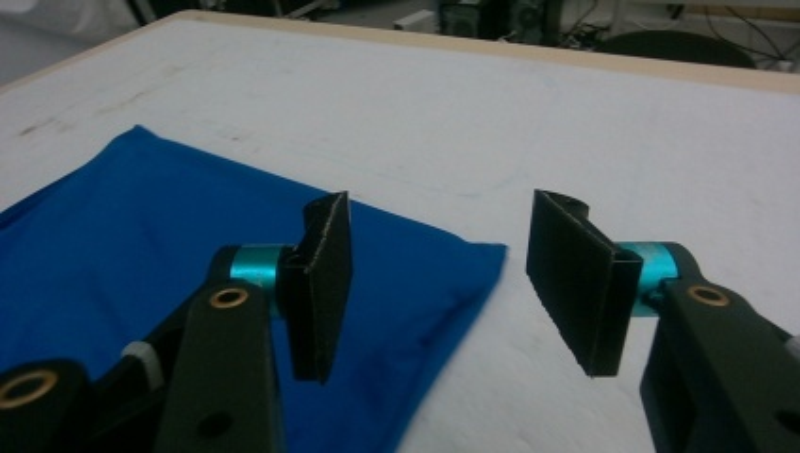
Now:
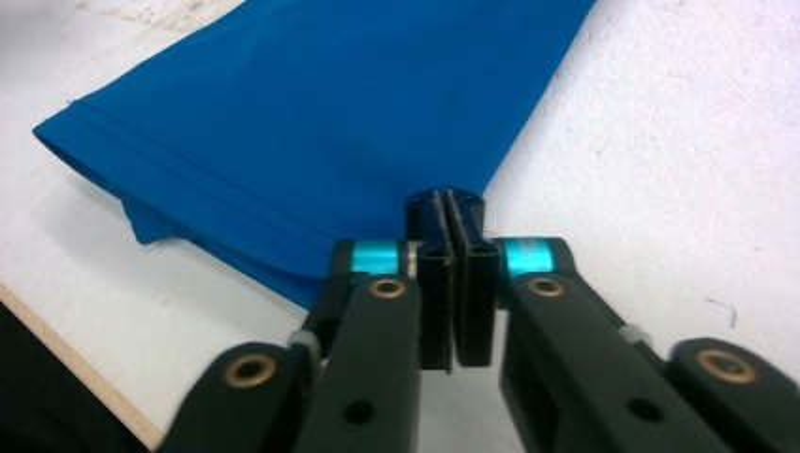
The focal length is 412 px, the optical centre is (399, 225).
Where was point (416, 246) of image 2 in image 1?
on the gripper
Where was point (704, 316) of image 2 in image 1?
out of view
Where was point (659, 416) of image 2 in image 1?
on the gripper
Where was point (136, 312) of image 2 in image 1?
out of view
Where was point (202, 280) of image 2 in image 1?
out of view
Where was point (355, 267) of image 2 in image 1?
on the gripper
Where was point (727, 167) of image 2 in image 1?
out of view
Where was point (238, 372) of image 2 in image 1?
on the gripper
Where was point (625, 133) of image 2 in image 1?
out of view
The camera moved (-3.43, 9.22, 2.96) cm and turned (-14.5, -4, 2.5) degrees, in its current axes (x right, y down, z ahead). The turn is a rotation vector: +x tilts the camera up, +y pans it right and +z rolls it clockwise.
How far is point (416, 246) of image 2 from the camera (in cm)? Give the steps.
Match in image 1: it moves with the camera, so can't triangulate
Depth by eye ≈ 8.8 cm
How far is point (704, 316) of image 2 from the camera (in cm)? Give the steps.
Match in image 1: out of view, so can't triangulate
Depth by eye ≈ 10.3 cm
